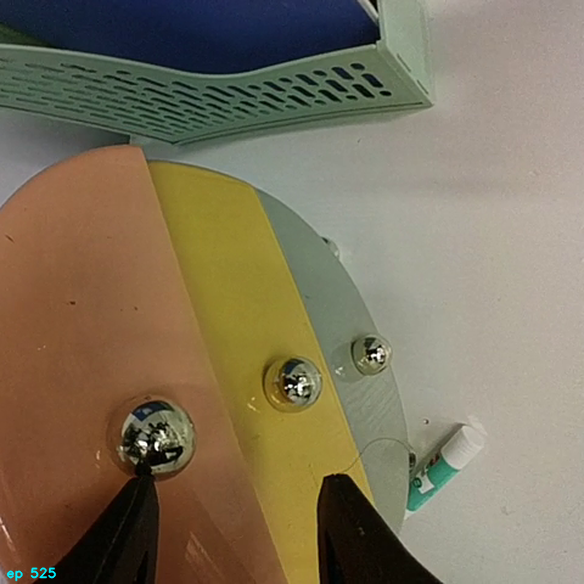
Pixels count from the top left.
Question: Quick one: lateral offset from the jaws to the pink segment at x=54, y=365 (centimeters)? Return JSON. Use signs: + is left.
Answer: {"left_cm": 4.8}

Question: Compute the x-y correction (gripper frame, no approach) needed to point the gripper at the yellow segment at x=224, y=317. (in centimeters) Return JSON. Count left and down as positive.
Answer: {"left_cm": 0.4, "down_cm": -1.1}

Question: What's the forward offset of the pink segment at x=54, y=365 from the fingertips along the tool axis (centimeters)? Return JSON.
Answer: {"estimate_cm": 2.1}

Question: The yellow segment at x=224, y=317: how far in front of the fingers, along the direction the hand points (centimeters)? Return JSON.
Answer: {"estimate_cm": 7.2}

